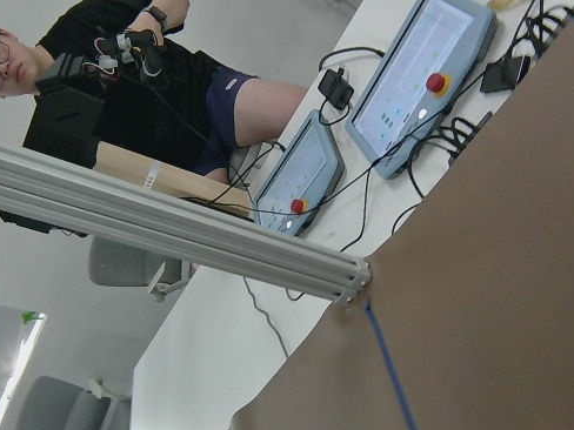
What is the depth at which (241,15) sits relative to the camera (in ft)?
7.946

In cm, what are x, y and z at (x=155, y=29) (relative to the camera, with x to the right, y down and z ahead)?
(-35.2, -49.9, 148.8)

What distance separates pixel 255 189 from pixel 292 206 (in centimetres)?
29.8

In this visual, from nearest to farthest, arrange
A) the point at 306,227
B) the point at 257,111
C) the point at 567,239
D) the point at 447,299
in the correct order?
the point at 567,239, the point at 447,299, the point at 306,227, the point at 257,111

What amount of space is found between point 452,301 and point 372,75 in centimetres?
56.2

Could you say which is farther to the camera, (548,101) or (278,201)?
(278,201)

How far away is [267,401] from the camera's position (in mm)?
860

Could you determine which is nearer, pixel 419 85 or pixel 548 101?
pixel 548 101

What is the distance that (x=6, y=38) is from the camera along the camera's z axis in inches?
57.72

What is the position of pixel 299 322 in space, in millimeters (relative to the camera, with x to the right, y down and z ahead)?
(24, 209, 1053)

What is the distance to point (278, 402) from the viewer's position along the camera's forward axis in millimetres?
832

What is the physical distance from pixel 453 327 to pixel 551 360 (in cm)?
12.1

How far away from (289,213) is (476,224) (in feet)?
1.900

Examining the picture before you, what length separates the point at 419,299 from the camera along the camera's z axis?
633 millimetres

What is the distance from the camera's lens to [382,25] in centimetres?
110.0

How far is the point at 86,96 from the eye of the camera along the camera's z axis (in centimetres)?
115.7

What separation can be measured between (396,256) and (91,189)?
0.372 metres

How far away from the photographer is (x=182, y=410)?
1.407 m

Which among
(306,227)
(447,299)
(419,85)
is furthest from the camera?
(306,227)

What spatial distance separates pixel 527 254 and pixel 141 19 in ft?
4.148

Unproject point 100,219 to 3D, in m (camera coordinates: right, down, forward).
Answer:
(-0.195, 0.004, 0.580)

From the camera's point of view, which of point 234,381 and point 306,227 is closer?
point 306,227

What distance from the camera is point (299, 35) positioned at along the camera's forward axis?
252.7cm
